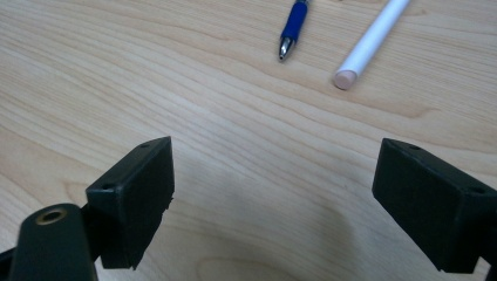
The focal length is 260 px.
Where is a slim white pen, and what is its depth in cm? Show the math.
Pixel: (368, 45)
Edges: (363, 36), (378, 47)
Span in pixels = √((378 − 363)² + (47 − 36)²) = 19 px
Physical span ≈ 1.2 cm
Distance from the camera = focal length × physical span ÷ span in pixels = 260 × 1.2 ÷ 19 = 16.4 cm
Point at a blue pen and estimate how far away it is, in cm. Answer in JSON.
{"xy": [294, 32], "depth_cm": 16.7}
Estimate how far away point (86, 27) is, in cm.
18.6
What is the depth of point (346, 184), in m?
0.12
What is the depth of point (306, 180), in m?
0.12
